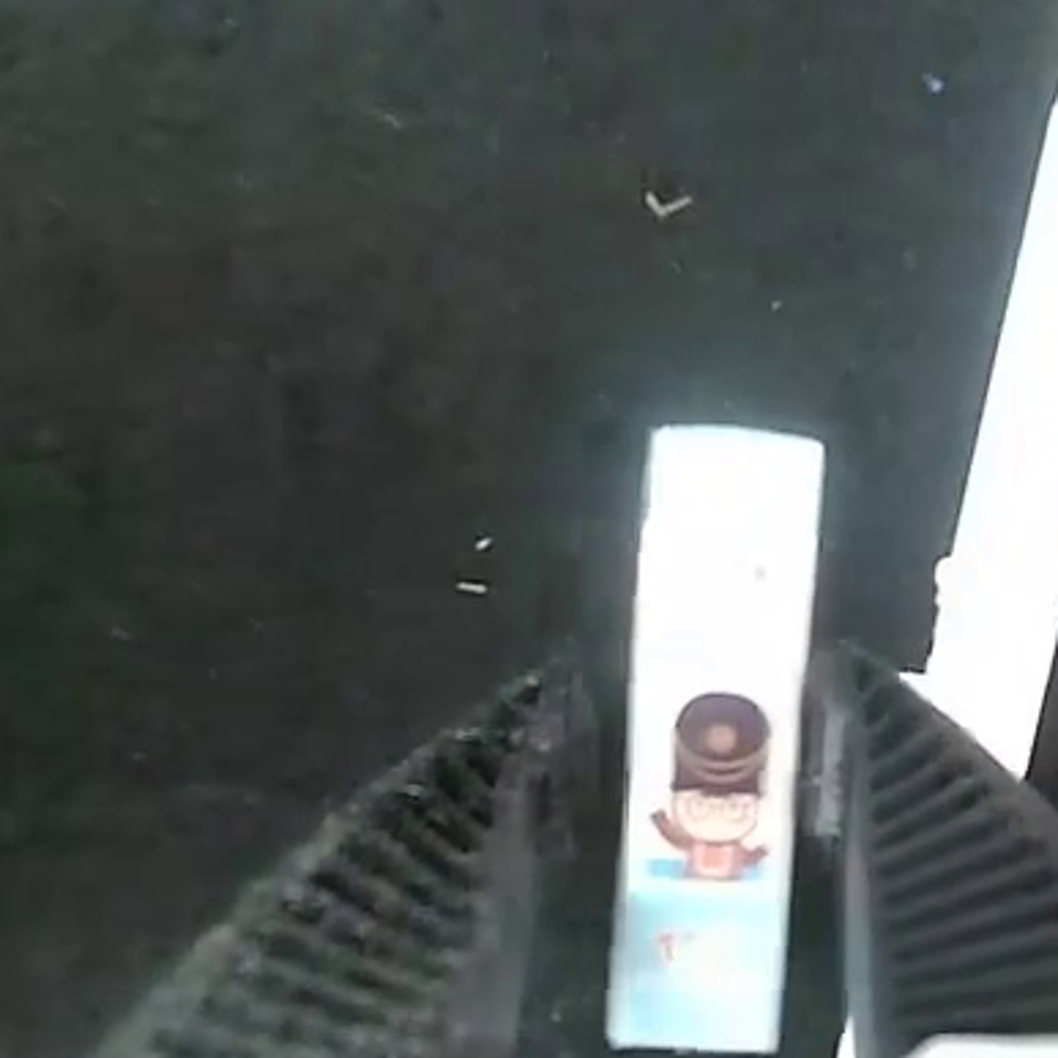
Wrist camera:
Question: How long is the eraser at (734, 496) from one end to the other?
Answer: 6 centimeters

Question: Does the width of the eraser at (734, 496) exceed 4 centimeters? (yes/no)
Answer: No

